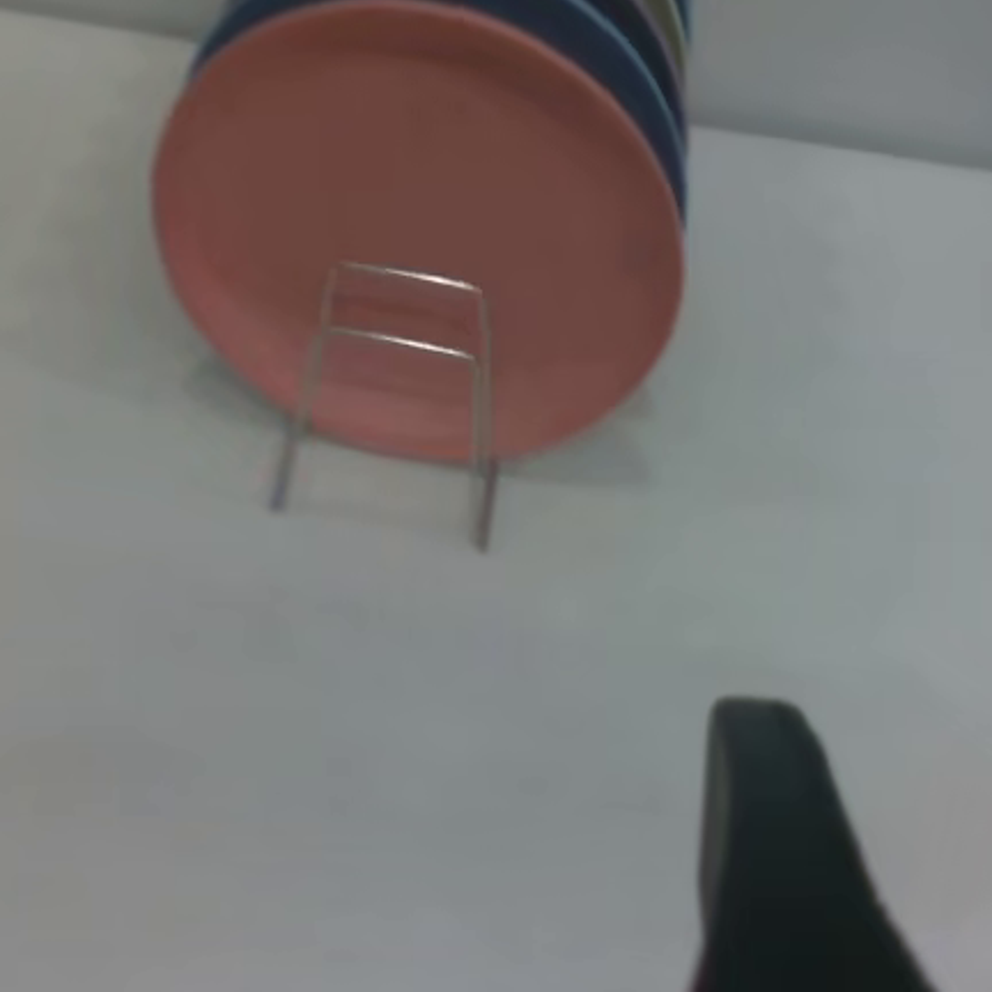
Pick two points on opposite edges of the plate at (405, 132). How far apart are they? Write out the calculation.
Real span ≈ 19.3 cm
Edge pixels: (159, 158), (681, 277)
Span in pixels = √((681 − 159)² + (277 − 158)²) = 535 px
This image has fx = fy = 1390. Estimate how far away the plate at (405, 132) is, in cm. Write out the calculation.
Distance from the camera = focal length × real span / span in pixels = 1390 × 19.3 / 535 = 50.1 cm
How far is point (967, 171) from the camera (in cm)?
76.2
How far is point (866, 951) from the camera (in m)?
0.086
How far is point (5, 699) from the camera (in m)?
0.498
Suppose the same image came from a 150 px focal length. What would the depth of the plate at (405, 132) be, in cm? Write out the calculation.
Distance from the camera = focal length × real span / span in pixels = 150 × 19.3 / 535 = 5.4 cm
